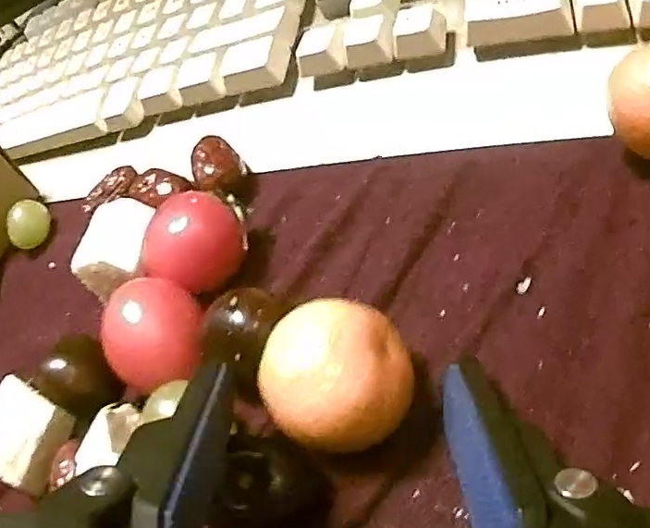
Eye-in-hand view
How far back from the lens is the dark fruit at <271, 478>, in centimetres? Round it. Approximately 11 cm
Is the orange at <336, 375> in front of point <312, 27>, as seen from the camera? Yes
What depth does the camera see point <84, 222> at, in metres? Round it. Approximately 0.24 m
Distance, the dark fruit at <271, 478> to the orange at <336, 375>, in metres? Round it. Approximately 0.03 m
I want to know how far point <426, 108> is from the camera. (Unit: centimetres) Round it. Approximately 18 cm
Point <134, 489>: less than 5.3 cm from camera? No
